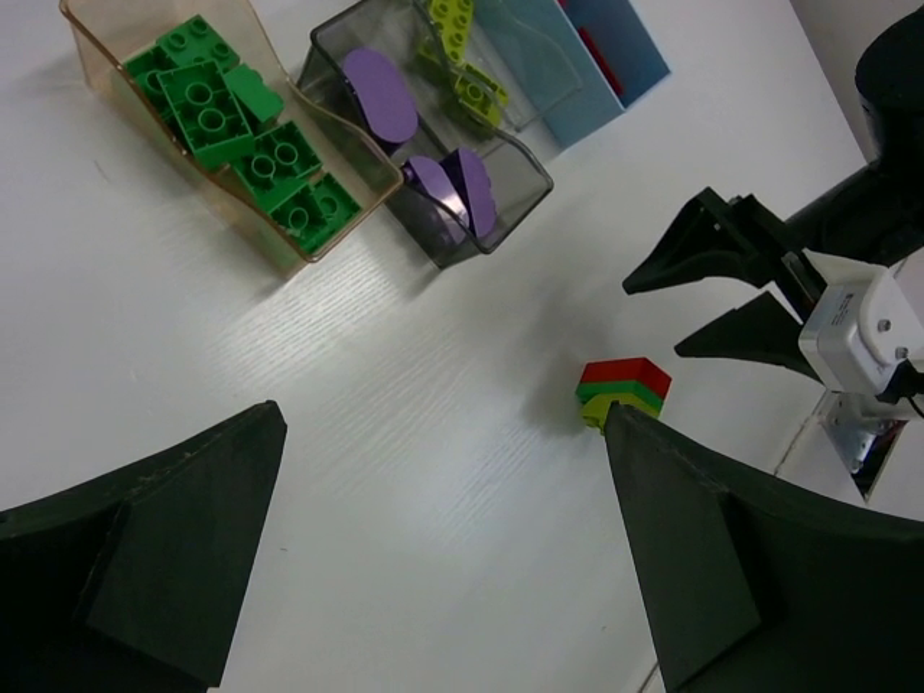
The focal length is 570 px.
**Question:** teleop check: sideways distance from claw to the dark green lego @ (212, 126)? Answer in inches.
**Answer:** 5.1 inches left

**Question:** distance from camera to the dark green lego @ (212, 126)? Answer in inches.
**Answer:** 12.0 inches

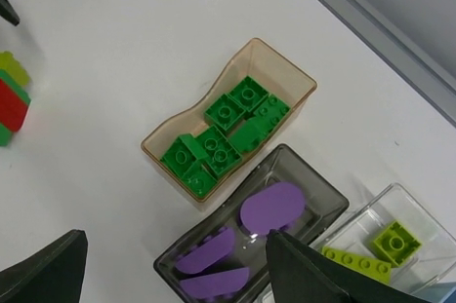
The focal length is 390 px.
**Question:** teleop check: sideways distance from claw to the dark green lego @ (225, 114)? Answer in inches.
**Answer:** 2.0 inches right

**Question:** distance from camera to the dark green lego @ (225, 114)? Answer in inches.
**Answer:** 16.2 inches

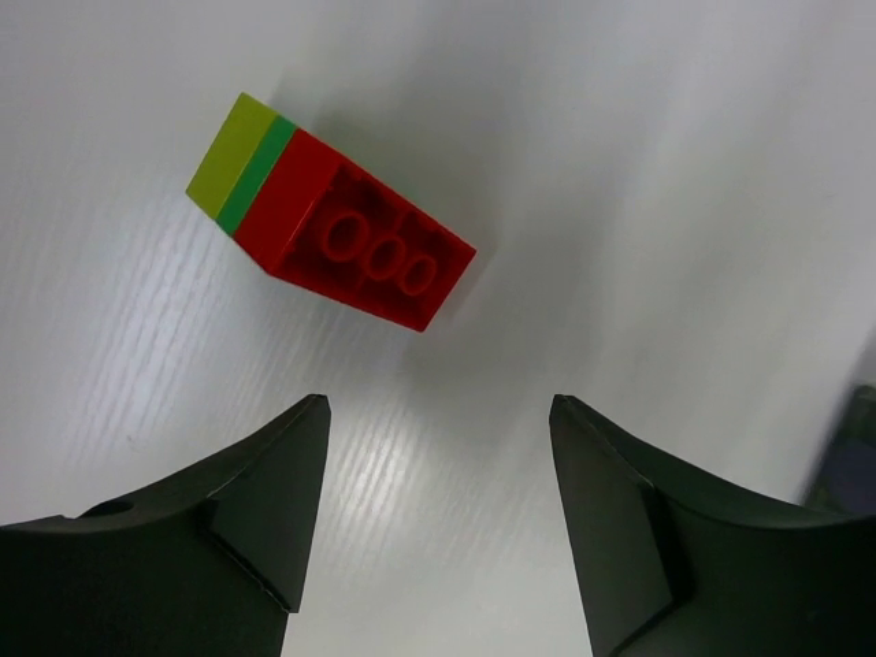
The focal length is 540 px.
**Question:** teleop check: sideways distance from claw to the green brick @ (244, 129)? Answer in inches.
**Answer:** 1.9 inches left

**Question:** distance from camera to the green brick @ (244, 129)? Answer in inches.
**Answer:** 5.3 inches

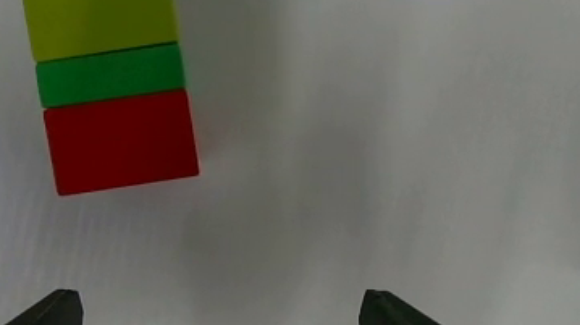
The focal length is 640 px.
**Question:** teleop check: sideways distance from claw to the green brick @ (144, 70)? Answer in inches.
**Answer:** 0.6 inches left

**Question:** distance from camera to the green brick @ (144, 70)? Answer in inches.
**Answer:** 5.3 inches

